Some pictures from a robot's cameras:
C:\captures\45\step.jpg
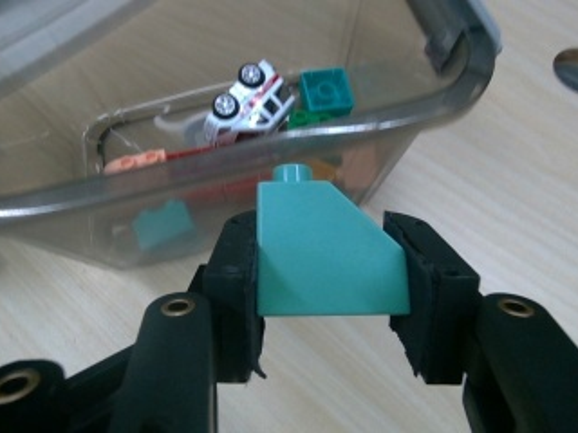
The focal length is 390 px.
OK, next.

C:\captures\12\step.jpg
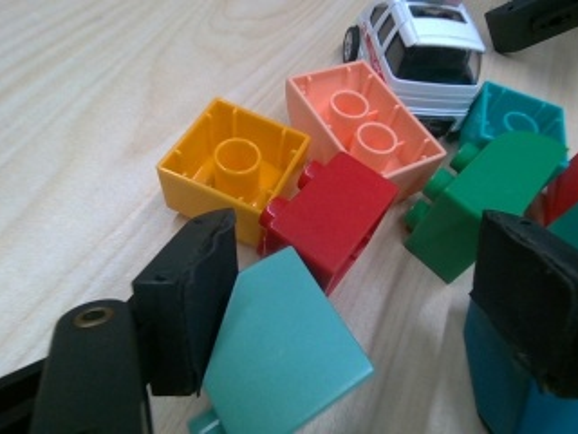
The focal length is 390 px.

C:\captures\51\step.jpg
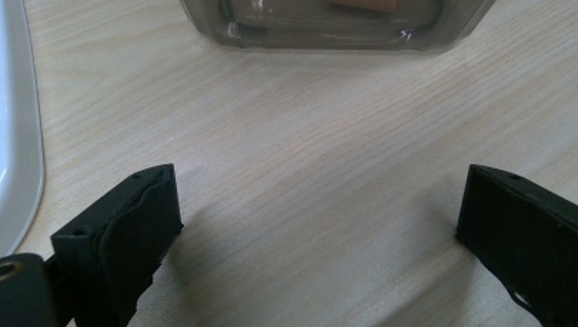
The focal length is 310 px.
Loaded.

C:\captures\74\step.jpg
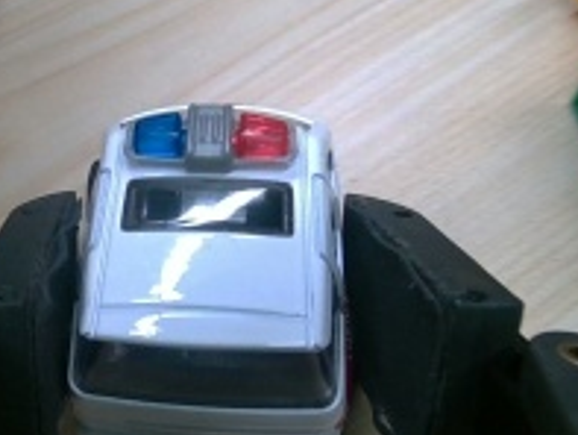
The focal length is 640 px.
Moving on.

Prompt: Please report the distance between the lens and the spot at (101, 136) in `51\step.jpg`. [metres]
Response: ~0.121 m.

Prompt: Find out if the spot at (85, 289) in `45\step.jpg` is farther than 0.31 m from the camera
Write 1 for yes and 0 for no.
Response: 0

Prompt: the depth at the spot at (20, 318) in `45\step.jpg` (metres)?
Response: ~0.242 m.

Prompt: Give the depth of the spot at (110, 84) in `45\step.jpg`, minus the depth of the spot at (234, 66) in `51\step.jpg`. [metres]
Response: 0.174 m.

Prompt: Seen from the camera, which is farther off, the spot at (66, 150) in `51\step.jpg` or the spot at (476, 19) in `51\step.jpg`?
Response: The spot at (476, 19) in `51\step.jpg`.

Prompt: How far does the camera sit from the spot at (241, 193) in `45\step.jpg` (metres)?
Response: ~0.178 m.

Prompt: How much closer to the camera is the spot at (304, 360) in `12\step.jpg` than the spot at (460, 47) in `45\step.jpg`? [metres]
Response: 0.091 m.

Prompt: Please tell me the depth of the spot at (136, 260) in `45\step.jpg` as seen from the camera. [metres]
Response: ~0.236 m.

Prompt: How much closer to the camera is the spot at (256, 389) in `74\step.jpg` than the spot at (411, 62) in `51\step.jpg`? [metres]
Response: 0.056 m.

